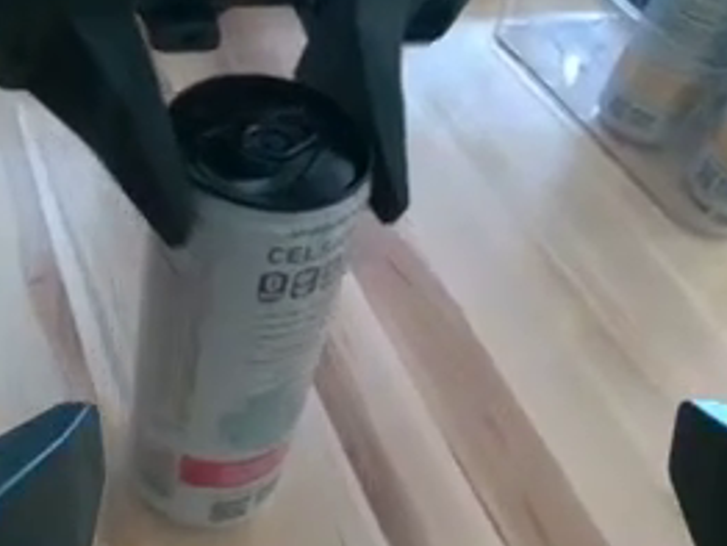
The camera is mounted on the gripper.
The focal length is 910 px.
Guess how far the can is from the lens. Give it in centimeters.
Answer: 23.6 centimetres
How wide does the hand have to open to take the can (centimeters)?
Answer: 5.2 centimetres
